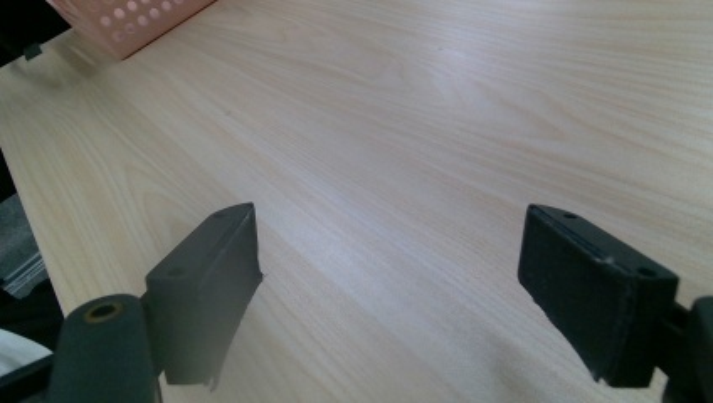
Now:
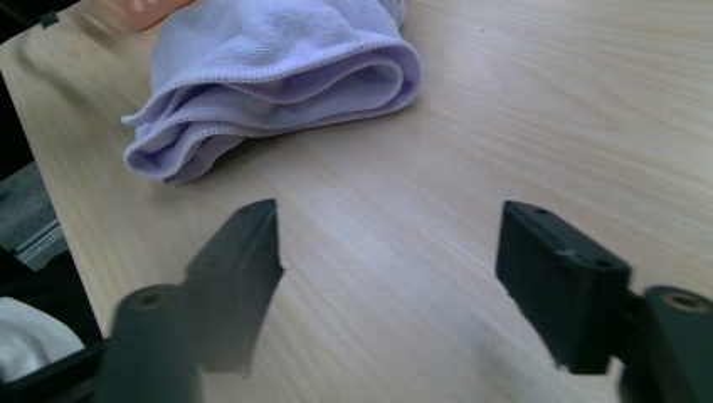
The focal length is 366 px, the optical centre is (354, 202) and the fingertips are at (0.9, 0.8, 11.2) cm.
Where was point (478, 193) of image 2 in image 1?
[434, 204]
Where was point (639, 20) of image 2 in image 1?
[579, 36]
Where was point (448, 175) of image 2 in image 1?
[406, 188]
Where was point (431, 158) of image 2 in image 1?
[390, 172]
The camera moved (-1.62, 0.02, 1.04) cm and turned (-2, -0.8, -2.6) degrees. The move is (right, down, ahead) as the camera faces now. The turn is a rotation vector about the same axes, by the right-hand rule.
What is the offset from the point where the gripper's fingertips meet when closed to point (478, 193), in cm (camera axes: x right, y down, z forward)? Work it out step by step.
Same point in image 1: (434, 204)
Lens distortion: small
Without the rotation = (434, 204) rotated by (2, 0.8, 2.6) degrees = (440, 195)
Shift in x = 440 − 478 = -38 px
Pixels from centre = 440 − 354 = 86 px
Depth = (focal length × move right − pixels from centre × move ahead) ÷ shift = (366 × (-1.62) − 86 × 1.04) ÷ (-38) = (-592.92 − 89.44) ÷ (-38) = -682.36 ÷ (-38) = 18.0 cm
Right of the camera = (x − centre x) × depth ÷ focal length = (478 − 354) × 18.0 ÷ 366 = 6.1 cm
Down from the camera = (y − centre y) × depth ÷ focal length = (193 − 202) × 18.0 ÷ 366 = -0.4 cm
From the fingertips = (right, down, depth) − fingertips = (6.1, -0.4, 18.0) − (0.9, 0.8, 11.2) = (5.2, -1.2, 6.8) cm
Is that point where the fingertips would close? no
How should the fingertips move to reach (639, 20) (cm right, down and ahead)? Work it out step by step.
Same point in image 1: (579, 36)
Lens distortion: small
Without the rotation = (579, 36) rotated by (2, 0.8, 2.6) degrees = (598, 30)
Shift in x = 598 − 639 = -41 px
Pixels from centre = 598 − 354 = 244 px
Depth = (focal length × move right − pixels from centre × move ahead) ÷ shift = (366 × (-1.62) − 244 × 1.04) ÷ (-41) = (-592.92 − 253.76) ÷ (-41) = -846.68 ÷ (-41) = 20.7 cm
Right of the camera ≈ 16.3 cm
Down from the camera ≈ -10.4 cm
From the fingertips = (right, down, depth) − fingertips = (16.3, -10.4, 20.7) − (0.9, 0.8, 11.2) = (15.4, -11.2, 9.5) cm
Is that point where the fingertips would close? no
